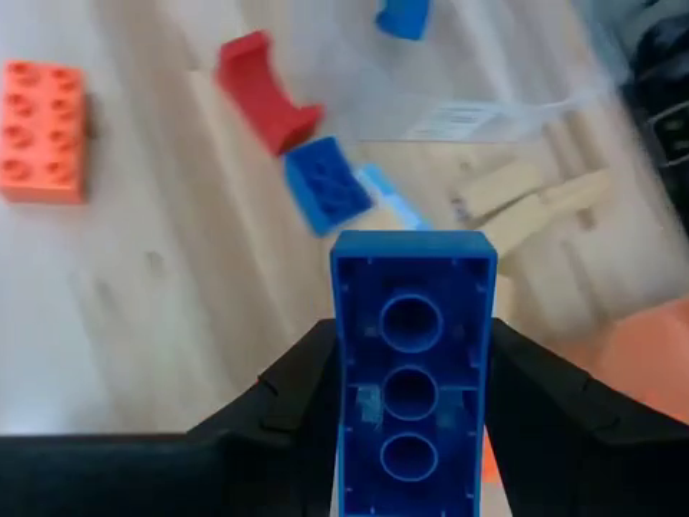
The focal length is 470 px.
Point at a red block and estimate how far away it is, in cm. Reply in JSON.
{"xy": [283, 122], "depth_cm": 25.7}
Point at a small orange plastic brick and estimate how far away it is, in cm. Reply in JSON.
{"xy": [40, 114], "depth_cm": 21.5}
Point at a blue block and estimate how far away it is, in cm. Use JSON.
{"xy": [332, 196], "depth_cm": 26.4}
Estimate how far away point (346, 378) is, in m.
0.096
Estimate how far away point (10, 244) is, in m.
0.213
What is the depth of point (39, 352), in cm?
20.7
